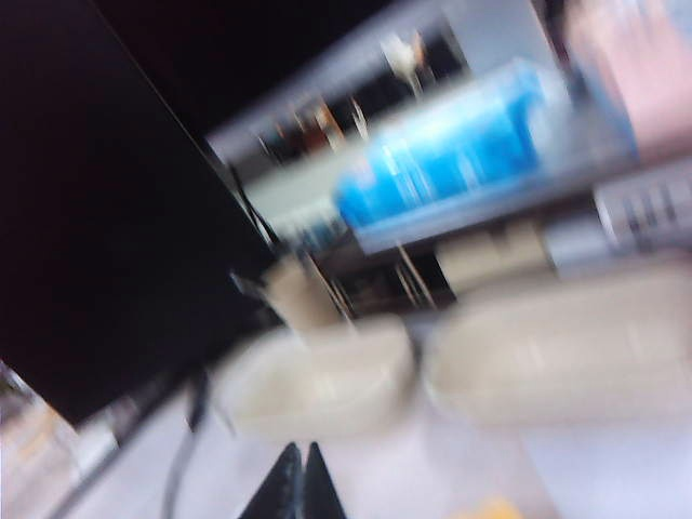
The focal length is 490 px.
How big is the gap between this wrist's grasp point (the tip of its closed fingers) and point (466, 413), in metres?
0.28

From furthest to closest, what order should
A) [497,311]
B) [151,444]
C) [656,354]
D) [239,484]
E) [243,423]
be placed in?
[151,444], [243,423], [239,484], [497,311], [656,354]

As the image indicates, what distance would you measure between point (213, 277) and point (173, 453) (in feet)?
0.69

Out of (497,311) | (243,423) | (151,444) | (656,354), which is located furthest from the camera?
(151,444)

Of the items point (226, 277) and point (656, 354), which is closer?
point (656, 354)

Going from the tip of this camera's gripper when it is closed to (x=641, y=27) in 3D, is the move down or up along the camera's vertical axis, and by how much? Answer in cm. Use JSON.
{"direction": "up", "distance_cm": 17.3}

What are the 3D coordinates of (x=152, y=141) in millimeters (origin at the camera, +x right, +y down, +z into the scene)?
(-224, -131, 555)

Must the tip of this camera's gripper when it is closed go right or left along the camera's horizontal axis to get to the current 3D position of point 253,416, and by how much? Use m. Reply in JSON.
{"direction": "left", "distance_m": 0.097}

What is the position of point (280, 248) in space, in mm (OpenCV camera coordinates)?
(-95, -13, 652)

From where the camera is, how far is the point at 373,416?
0.41 meters

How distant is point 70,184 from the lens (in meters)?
0.56

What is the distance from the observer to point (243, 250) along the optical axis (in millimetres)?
613

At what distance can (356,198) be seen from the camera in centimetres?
47.4

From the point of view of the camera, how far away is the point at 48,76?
0.51 meters

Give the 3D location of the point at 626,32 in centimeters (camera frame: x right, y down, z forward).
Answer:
(16.3, -13.4, 29.3)

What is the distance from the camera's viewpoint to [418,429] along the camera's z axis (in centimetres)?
38.7

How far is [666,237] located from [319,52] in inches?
12.54

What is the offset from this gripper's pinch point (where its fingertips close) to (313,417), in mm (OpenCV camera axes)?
(-24, 98, 322)

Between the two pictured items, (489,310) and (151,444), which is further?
(151,444)

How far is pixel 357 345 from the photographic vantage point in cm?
48.2

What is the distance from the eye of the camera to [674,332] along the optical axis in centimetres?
32.4

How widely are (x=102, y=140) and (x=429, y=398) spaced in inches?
17.42

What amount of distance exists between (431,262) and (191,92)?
1.061 feet

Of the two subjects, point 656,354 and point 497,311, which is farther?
point 497,311

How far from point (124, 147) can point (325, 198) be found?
0.29 meters

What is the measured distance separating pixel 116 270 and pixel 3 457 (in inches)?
18.94

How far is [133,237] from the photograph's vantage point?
591 millimetres
